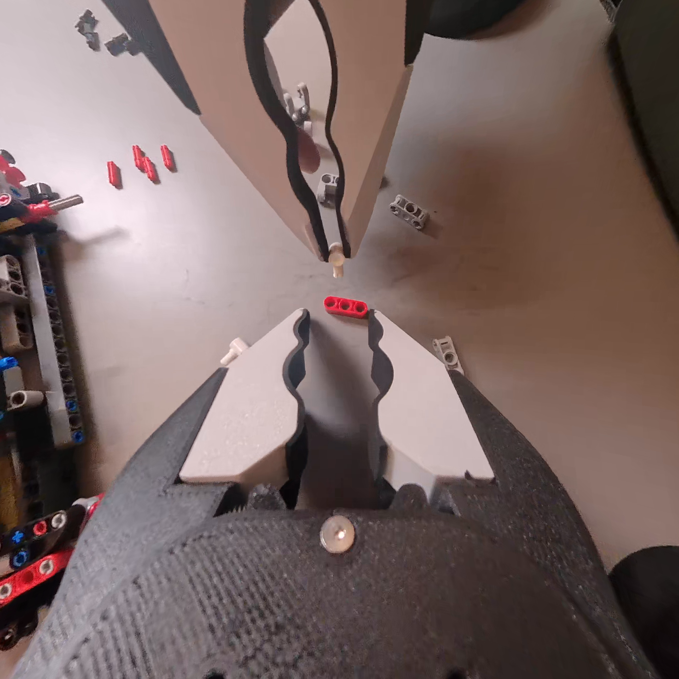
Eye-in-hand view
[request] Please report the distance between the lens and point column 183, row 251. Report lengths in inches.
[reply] I'd say 6.5 inches.
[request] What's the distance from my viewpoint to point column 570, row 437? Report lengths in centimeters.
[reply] About 14.4 centimeters.
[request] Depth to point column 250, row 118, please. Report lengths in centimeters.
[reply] The depth is 8.4 centimeters.
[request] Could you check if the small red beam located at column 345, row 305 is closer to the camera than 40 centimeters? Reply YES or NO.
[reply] YES.
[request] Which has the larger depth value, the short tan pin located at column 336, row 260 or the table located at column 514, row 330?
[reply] My answer is the table.
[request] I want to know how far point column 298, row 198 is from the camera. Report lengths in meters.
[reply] Depth: 0.101 meters.
